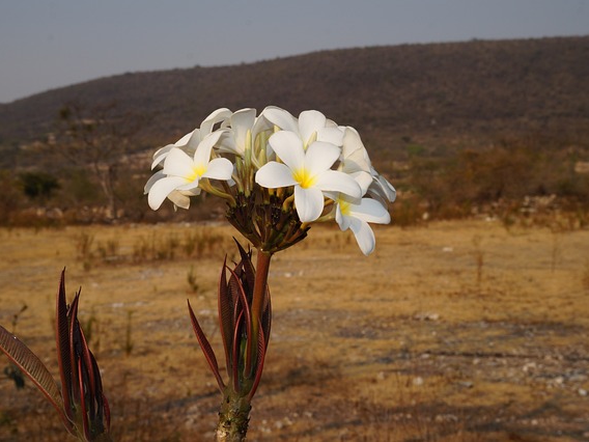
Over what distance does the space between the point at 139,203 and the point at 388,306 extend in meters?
10.4

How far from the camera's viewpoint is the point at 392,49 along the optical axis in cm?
5559

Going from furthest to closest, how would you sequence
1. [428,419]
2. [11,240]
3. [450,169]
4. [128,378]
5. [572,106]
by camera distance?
[572,106]
[450,169]
[11,240]
[128,378]
[428,419]

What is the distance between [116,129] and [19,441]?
15.6 metres

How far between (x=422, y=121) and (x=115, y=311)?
40511mm

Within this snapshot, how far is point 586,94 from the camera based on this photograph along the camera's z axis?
43832mm

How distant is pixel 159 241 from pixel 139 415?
22.8 ft

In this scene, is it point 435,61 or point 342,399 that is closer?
point 342,399

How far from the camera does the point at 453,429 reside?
3.48 m

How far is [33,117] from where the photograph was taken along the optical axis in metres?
56.5

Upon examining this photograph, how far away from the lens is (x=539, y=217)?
1258 cm

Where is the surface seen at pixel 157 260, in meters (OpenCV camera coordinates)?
(-2.01, 0.58, 9.05)

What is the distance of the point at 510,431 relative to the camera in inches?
139

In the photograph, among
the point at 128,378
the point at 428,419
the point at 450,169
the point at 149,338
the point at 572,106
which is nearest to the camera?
the point at 428,419

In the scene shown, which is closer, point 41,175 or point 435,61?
point 41,175

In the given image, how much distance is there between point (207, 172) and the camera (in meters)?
0.99

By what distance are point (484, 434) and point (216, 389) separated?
175 cm

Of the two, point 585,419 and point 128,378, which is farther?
point 128,378

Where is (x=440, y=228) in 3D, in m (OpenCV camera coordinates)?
(2.77, 0.15, 11.91)

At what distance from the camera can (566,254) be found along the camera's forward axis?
346 inches

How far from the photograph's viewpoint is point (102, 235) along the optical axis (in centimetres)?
1231

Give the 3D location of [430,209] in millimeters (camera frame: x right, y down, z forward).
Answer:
(3161, -277, 14508)

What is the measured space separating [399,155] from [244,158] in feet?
106
